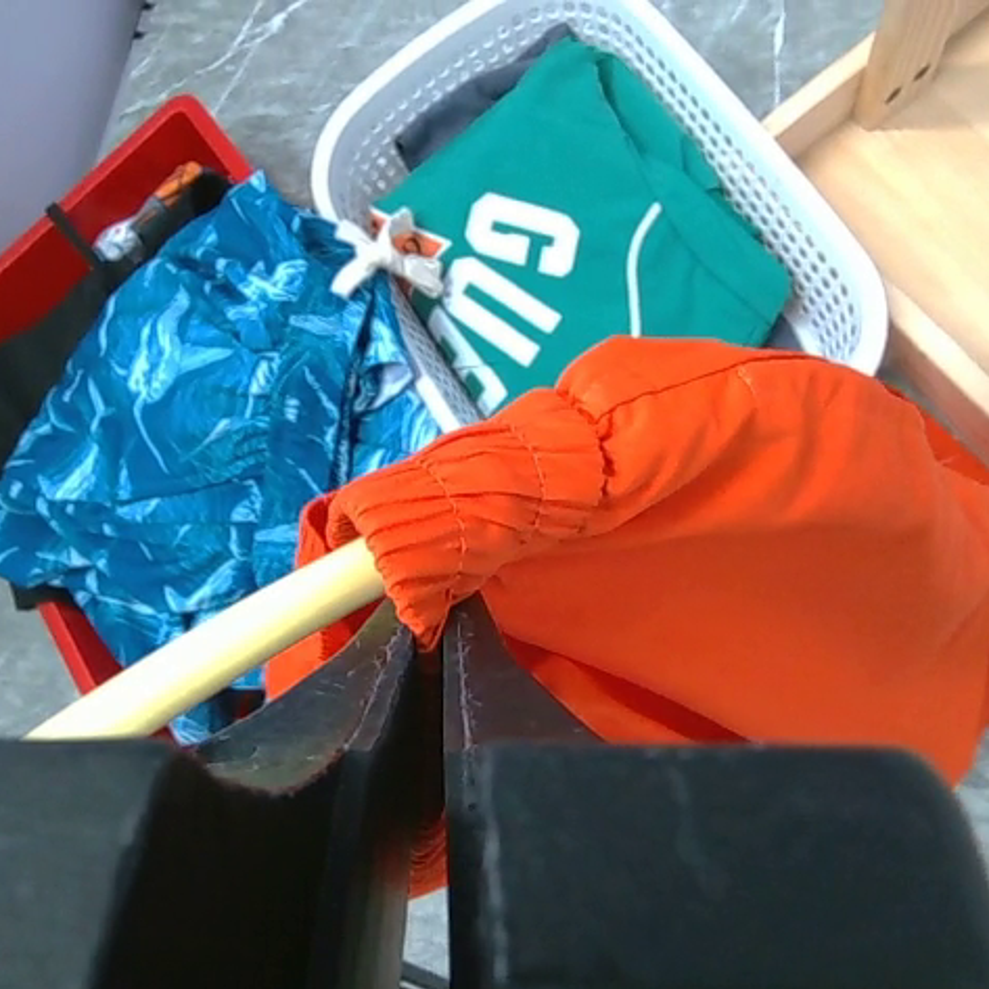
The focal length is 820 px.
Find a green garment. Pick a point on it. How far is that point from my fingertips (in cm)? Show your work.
Where the fingertips would meet: at (436, 600), depth ~ 14.9 cm
Green garment: at (582, 224), depth ~ 50.1 cm
Ahead = object depth - fingertip depth = 50.1 - 14.9 = 35.2 cm
Right of the fingertips ~ 7.6 cm
Down from the fingertips ~ -18.5 cm
Distance = sqrt(ahead**2 + right**2 + down**2) = sqrt(35.2**2 + 7.6**2 + (-18.5)**2) = 40.5 cm
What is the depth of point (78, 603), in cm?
55.2
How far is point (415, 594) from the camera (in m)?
0.124
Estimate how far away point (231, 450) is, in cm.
49.5
